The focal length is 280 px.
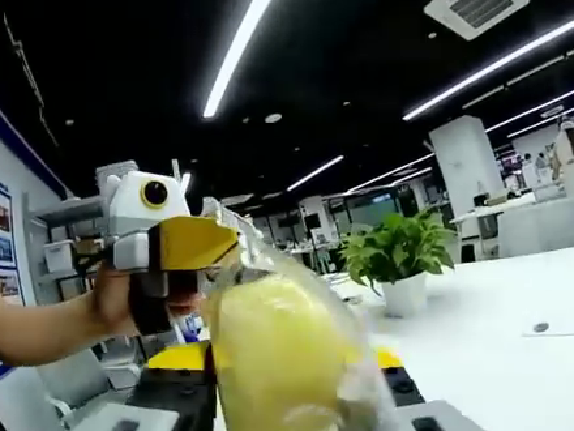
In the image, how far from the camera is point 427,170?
5221 millimetres

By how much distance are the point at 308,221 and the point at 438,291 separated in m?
4.91

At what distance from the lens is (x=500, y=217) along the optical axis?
0.98 m

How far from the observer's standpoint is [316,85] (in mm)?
2858

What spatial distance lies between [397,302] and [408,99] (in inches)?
143.32

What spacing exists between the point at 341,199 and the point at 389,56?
336.6 cm

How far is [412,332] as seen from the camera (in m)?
0.62

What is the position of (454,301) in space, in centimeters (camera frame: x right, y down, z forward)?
(52.2, 25.9, 70.8)

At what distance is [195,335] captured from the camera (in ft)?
3.19

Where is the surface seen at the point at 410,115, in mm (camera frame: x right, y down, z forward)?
(1957, -1585, 3845)

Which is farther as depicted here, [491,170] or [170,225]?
[491,170]

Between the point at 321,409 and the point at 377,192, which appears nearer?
the point at 321,409

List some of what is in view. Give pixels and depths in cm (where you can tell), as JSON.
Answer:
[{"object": "yellow silicone block", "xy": [268, 358], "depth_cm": 7.1}, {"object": "clear plastic bag", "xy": [307, 404]}, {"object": "potted plant", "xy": [398, 256], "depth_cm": 70.2}]

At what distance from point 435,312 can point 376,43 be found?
8.406 feet

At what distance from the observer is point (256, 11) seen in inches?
55.81

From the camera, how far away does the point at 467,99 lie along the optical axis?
384.7cm

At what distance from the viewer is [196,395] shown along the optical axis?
2.67 inches

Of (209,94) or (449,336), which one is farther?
(209,94)
